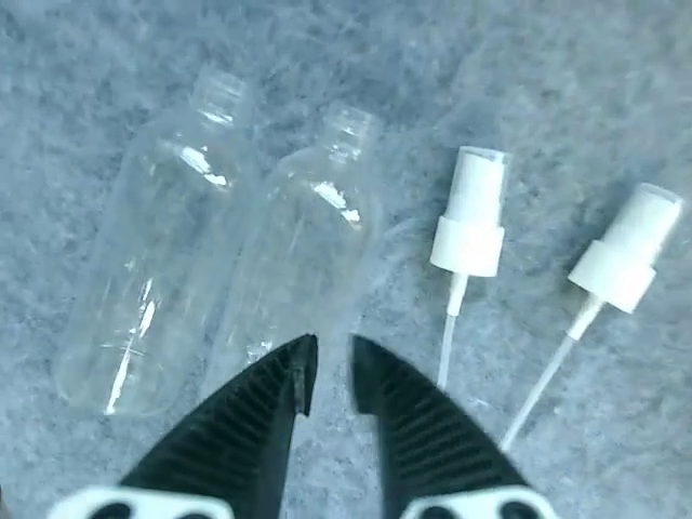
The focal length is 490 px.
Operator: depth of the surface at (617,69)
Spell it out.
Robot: Seventeen centimetres.
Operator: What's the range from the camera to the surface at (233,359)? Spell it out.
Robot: Nineteen centimetres.
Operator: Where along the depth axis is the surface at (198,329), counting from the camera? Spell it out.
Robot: Nineteen centimetres.
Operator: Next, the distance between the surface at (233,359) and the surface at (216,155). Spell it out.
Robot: Eight centimetres.
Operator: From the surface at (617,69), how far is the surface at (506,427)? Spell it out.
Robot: Fourteen centimetres.
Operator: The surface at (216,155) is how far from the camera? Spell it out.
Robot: Seventeen centimetres.
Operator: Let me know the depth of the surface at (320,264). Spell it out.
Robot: Eighteen centimetres.
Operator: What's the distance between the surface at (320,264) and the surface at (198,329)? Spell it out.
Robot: Five centimetres.
